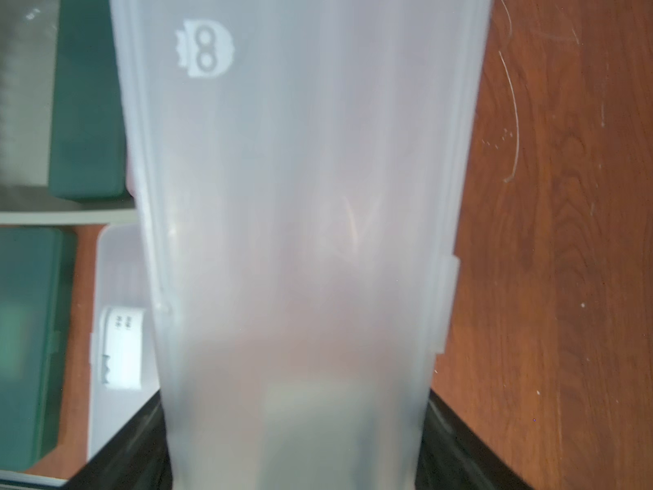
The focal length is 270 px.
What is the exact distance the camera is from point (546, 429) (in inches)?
9.92

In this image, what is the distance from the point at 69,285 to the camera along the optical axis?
0.797 feet

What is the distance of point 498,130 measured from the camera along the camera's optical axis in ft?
0.91

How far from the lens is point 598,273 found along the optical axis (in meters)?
0.27

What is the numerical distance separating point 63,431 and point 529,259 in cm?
45.3

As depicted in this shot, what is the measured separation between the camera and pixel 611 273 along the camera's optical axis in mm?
269

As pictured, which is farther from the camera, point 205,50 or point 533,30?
point 533,30

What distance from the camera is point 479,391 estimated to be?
0.827 ft

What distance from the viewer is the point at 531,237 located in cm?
26.9

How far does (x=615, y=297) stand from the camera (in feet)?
0.87

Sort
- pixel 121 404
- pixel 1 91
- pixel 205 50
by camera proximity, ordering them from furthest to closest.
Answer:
1. pixel 1 91
2. pixel 121 404
3. pixel 205 50

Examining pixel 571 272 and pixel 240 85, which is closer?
pixel 240 85

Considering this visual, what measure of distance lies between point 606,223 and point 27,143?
1.853ft

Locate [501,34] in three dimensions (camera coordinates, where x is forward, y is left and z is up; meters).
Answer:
(0.289, -0.170, 0.193)

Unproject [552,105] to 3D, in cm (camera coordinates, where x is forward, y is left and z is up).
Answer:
(28.3, -21.1, 12.3)

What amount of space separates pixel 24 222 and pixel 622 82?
0.54m

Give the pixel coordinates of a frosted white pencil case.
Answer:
(297, 190)

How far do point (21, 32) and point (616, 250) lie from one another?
613 millimetres
